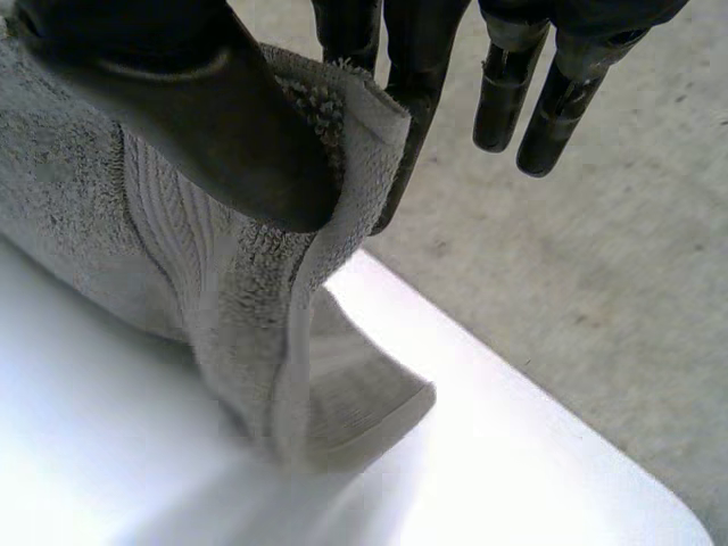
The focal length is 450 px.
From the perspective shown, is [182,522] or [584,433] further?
[584,433]

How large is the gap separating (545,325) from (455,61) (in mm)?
366

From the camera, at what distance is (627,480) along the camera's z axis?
0.51 metres

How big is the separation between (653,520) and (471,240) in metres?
0.38

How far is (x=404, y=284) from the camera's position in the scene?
2.101 feet

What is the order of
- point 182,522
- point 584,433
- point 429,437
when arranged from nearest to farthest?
point 182,522 → point 429,437 → point 584,433

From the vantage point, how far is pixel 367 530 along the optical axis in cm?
31.3

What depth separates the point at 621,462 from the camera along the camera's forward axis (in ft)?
1.76

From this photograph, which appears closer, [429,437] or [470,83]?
[429,437]

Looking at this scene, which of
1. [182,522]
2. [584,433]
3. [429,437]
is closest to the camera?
[182,522]

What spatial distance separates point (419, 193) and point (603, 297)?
27.1 centimetres

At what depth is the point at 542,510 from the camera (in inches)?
16.24

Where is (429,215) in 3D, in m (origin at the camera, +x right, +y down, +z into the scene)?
(0.097, -0.075, 0.630)

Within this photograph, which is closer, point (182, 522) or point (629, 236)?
point (182, 522)

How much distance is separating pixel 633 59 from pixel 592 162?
118 millimetres

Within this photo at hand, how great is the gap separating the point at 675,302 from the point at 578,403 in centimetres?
16.9

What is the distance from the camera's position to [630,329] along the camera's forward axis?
537 millimetres

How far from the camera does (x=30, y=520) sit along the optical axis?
0.23 meters

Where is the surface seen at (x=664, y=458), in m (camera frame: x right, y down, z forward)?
(0.368, 0.229, 0.536)

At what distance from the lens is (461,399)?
19.12 inches

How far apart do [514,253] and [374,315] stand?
205 mm

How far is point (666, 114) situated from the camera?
0.50 meters

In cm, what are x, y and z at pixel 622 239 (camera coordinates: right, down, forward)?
(31.3, -3.6, 53.0)
